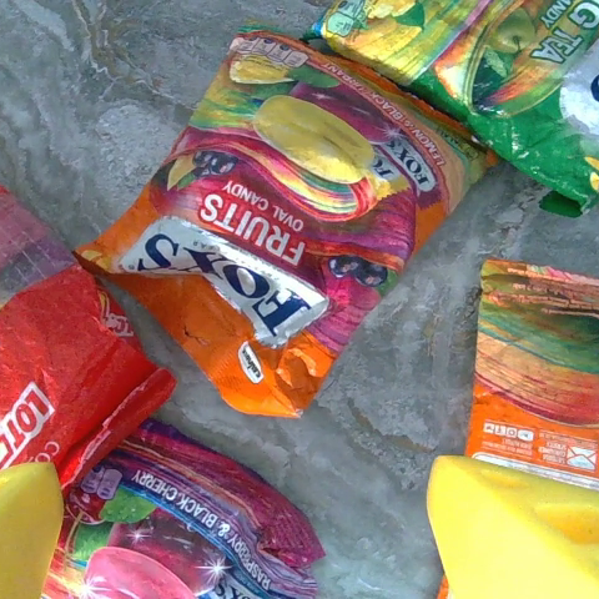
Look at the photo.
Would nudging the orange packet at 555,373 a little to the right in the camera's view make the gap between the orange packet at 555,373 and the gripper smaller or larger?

larger

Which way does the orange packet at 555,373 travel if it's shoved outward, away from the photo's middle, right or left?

right

